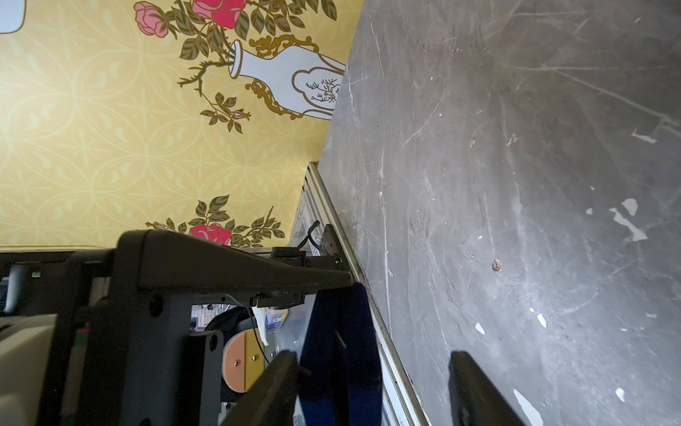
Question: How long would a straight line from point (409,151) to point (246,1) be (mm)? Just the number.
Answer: 412

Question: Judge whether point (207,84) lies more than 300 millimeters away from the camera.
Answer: yep

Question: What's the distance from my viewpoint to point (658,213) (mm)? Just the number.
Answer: 142

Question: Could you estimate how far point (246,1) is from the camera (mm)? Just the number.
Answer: 508

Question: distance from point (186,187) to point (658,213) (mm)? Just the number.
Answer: 757

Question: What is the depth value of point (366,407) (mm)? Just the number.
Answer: 104

